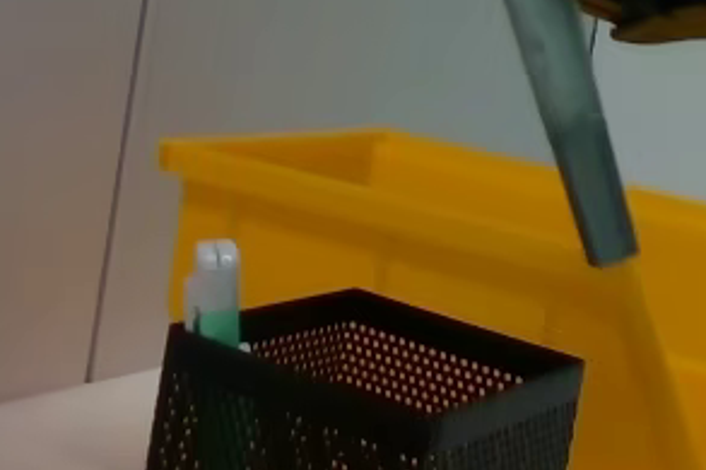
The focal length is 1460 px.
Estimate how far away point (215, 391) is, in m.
0.321
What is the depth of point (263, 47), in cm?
68.7
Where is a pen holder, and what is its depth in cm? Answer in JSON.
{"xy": [367, 459], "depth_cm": 30.4}
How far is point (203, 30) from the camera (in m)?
0.651
